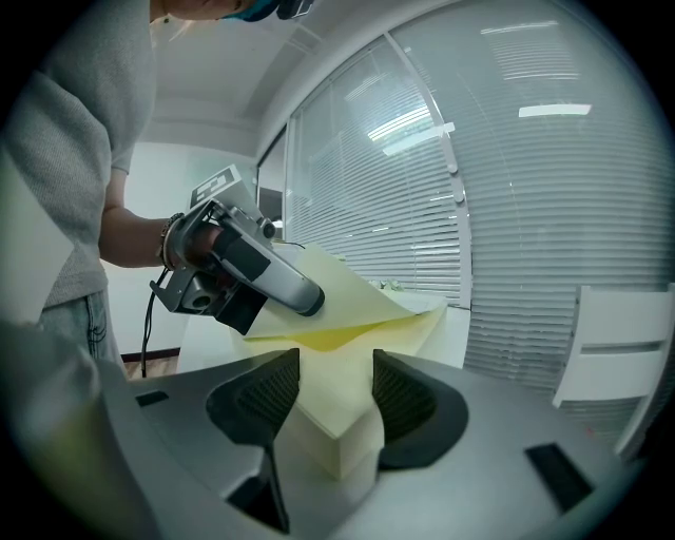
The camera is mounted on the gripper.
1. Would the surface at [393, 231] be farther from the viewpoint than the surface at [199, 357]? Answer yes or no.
yes
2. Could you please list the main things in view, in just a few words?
Person, grippers, yellow paper, table, chair, blinds
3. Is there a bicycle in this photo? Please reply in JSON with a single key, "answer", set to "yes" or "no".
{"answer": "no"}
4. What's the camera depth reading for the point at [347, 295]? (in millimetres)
Roughly 115 millimetres.
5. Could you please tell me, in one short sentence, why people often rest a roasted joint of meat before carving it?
Resting helps the meat keep more of its juices when it is cut.
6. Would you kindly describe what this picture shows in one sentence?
A person in a grey short-sleeved top uses a hand-worn gripper device on pale yellow paper-like sheets at a white table, seen past the dark jaws of another gripper in a room with blinds and a white chair.
